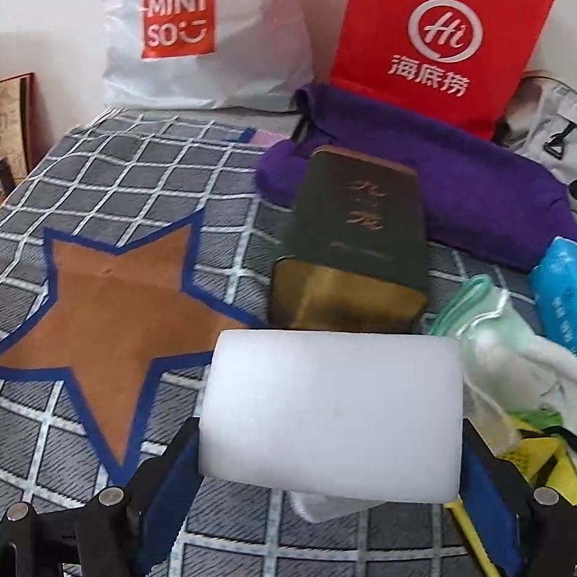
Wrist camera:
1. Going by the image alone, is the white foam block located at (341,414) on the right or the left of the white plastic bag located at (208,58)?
right
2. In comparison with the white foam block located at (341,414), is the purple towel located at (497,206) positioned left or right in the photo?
right
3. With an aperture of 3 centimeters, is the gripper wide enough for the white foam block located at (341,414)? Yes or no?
no
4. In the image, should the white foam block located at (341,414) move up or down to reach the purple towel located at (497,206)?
up
